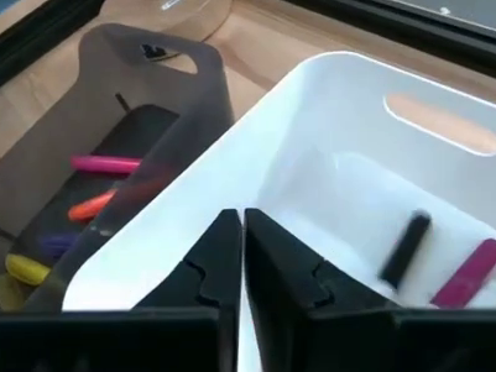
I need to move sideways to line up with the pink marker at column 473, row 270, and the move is 120 millimetres to the right.
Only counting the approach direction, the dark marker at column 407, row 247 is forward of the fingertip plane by 89 millimetres.
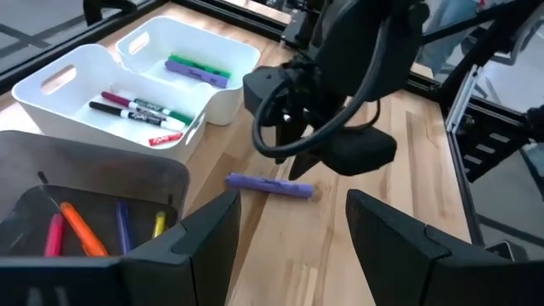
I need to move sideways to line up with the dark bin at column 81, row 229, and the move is 215 millimetres to the left.
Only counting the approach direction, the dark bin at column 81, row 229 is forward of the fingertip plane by 147 millimetres.
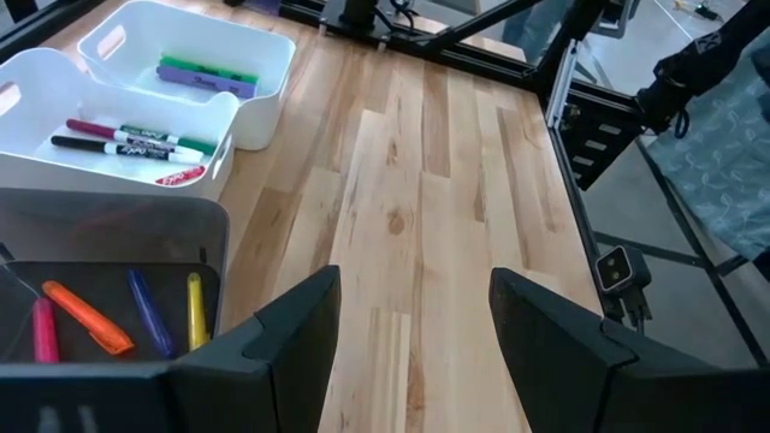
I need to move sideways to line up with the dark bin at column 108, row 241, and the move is 240 millimetres to the left.
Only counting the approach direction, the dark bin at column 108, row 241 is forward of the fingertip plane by 195 millimetres.
